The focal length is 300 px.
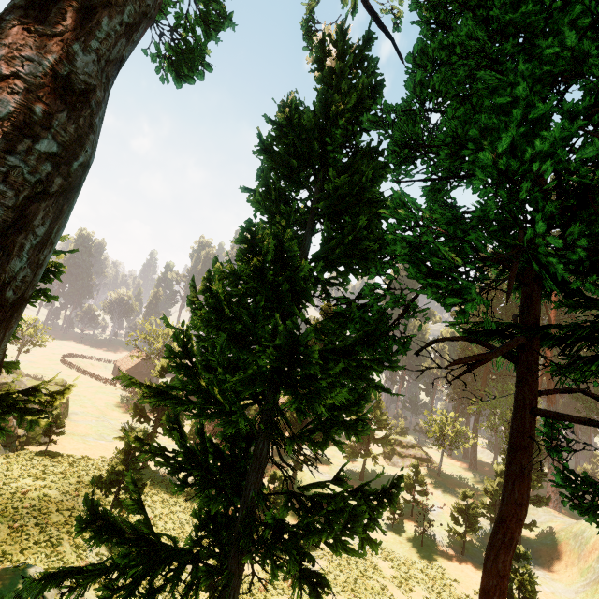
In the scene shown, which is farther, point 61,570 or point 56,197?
point 61,570

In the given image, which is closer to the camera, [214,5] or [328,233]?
[328,233]

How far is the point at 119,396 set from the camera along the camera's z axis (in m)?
56.4

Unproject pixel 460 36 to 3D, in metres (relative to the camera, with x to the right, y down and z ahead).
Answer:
(4.07, -6.63, 7.56)

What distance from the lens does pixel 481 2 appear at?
8.62 metres

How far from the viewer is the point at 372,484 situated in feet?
146

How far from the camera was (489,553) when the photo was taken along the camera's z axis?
7.73 m

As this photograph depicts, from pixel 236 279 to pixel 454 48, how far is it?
29.1ft

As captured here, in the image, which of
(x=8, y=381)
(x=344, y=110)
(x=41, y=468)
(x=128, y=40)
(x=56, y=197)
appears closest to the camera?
(x=56, y=197)

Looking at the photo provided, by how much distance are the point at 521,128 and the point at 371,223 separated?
4.54 m

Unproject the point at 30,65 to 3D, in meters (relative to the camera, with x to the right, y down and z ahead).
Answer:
(-2.86, -2.49, 3.18)

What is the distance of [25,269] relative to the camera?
3.18 m

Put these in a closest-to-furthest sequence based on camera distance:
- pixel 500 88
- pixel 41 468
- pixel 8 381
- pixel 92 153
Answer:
pixel 92 153 → pixel 500 88 → pixel 41 468 → pixel 8 381

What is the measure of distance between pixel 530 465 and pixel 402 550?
30.4m

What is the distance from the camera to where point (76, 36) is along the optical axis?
3.58 metres

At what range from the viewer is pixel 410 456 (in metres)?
51.6

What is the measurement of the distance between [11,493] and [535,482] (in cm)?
4658

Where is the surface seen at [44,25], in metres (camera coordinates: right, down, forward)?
(-2.91, -3.12, 3.41)

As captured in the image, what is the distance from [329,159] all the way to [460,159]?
3.78 metres

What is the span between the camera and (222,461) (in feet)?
33.3

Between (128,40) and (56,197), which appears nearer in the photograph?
(56,197)

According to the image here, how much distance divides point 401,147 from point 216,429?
49915mm

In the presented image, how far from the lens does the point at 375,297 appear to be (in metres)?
7.92
